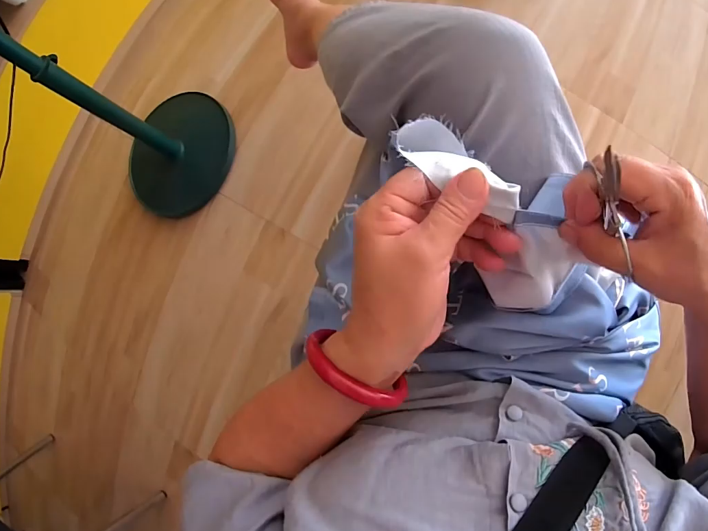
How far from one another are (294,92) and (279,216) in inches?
11.00

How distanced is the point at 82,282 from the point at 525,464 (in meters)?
1.14

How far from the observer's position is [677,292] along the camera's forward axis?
0.18m

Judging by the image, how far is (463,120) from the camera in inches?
10.46

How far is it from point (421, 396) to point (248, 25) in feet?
3.36

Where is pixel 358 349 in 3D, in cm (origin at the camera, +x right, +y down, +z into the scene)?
(0.2, 4.7, 23.5)

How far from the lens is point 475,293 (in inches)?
12.38

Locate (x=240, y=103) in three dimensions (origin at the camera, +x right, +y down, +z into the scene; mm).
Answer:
(-286, -377, 928)

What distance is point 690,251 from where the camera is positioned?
0.530 feet

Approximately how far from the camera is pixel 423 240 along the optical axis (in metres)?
0.21

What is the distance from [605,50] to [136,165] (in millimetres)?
1215

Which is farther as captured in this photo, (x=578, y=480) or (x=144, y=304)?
(x=144, y=304)

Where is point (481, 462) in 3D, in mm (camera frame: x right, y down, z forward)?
(72, 121, 227)

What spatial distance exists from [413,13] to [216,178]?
72.1cm

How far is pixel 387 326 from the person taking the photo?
0.22 metres

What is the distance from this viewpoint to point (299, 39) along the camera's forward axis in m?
0.53

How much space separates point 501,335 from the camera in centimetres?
29.2

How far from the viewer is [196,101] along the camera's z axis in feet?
3.05

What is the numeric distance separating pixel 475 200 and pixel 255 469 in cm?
24.5
